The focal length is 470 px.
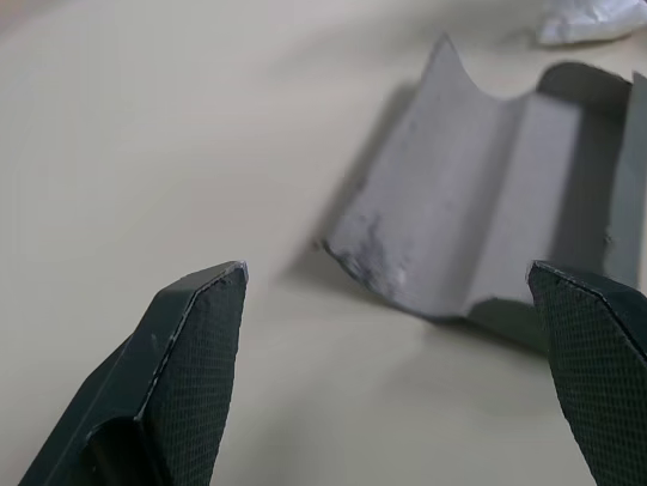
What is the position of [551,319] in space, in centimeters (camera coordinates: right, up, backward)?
(4.5, -1.5, -9.1)

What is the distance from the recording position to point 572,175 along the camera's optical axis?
22.1 centimetres

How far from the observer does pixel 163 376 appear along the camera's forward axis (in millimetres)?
63

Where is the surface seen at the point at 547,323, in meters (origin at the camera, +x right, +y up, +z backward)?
(0.045, -0.016, -0.094)

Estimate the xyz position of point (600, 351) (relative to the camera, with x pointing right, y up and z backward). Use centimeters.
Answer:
(4.4, -1.7, -7.2)

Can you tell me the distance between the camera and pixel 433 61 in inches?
10.21

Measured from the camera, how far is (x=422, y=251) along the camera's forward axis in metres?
0.211

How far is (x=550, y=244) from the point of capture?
0.644 feet

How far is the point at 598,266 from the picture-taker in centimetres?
18.8

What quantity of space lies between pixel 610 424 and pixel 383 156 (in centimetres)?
16.9

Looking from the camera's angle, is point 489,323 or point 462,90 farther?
point 462,90

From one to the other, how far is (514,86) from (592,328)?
242 millimetres

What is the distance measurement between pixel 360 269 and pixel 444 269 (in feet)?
0.123

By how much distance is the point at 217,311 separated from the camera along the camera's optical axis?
0.084 meters

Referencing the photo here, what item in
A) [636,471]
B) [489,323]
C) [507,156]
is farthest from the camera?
[507,156]

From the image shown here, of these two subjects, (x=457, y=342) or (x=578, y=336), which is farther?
(x=457, y=342)

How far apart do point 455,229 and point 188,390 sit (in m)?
0.170

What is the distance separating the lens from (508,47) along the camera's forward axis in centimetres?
30.2

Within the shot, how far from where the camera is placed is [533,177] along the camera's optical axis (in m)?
0.225

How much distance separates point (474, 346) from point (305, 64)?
221mm

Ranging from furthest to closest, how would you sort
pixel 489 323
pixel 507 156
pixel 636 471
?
pixel 507 156, pixel 489 323, pixel 636 471

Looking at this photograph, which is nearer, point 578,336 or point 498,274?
point 578,336

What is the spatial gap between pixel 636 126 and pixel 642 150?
15 millimetres
